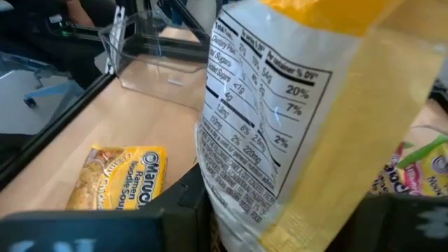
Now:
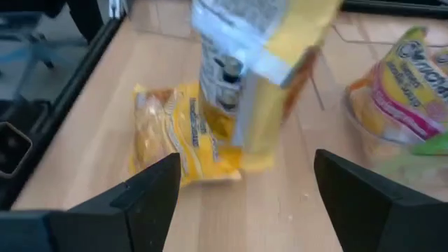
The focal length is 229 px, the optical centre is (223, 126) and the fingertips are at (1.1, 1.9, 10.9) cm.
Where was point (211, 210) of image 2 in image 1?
out of view
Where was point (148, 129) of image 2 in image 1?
[84, 187]
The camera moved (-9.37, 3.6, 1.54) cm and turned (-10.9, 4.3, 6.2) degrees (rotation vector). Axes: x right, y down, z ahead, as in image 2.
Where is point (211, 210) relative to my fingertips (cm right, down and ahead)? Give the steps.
In image 1: out of view, so can't triangulate
Depth ≈ 22.9 cm
Right of the camera = (x - centre x) · depth / focal length = (211 - 223) · 22.9 / 229 = -1.2 cm
Down from the camera = (y - centre y) · depth / focal length = (210 - 126) · 22.9 / 229 = 8.4 cm
From the fingertips = (right, down, depth) - fingertips = (-1.2, 8.4, 22.9) - (1.1, 1.9, 10.9) = (-2.3, 6.5, 12.0) cm
Between the fingers? no
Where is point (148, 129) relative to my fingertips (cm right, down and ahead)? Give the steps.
In image 1: (84, 187)
Lens distortion: small
Without the rotation = (84, 187) rotated by (10.9, -4.3, -6.2) degrees = (71, 159)
Shift in x = 71 - 148 = -77 px
Pixels from centre = 71 - 223 = -152 px
Depth = (focal length · move right - pixels from centre · move ahead) / shift = (229 · (-9.37) - (-152) · 1.54) / (-77) = (-2145.73 - (-234.08)) / (-77) = -1911.65 / (-77) = 24.8 cm
Right of the camera = (x - centre x) · depth / focal length = (148 - 223) · 24.8 / 229 = -8.1 cm
Down from the camera = (y - centre y) · depth / focal length = (129 - 126) · 24.8 / 229 = 0.3 cm
From the fingertips = (right, down, depth) - fingertips = (-8.1, 0.3, 24.8) - (1.1, 1.9, 10.9) = (-9.2, -1.6, 13.9) cm
Between the fingers? no
